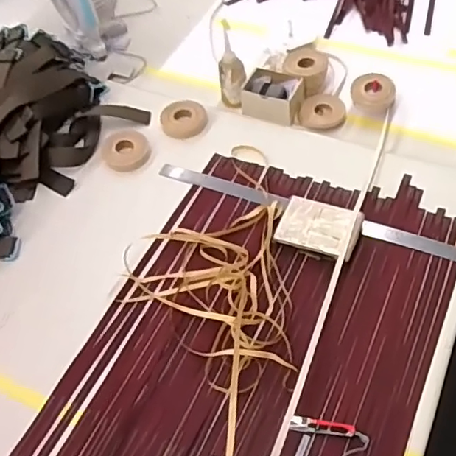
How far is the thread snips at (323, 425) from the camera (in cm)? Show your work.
Endpoints: (290, 422), (356, 431)
Real size ≈ 10.1 cm
Size in pixels = √((356 - 290)² + (431 - 422)²) = 67 px
Focal length ≈ 530 px
Distance from the camera = focal length × real size / size in pixels = 530 × 10.1 / 67 = 79.9 cm
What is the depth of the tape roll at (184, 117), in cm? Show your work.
Endpoints: (159, 119), (208, 119)
Real size ≈ 10.8 cm
Size in pixels = 208 - 159 = 49 px
Distance from the camera = focal length × real size / size in pixels = 530 × 10.8 / 49 = 116.8 cm
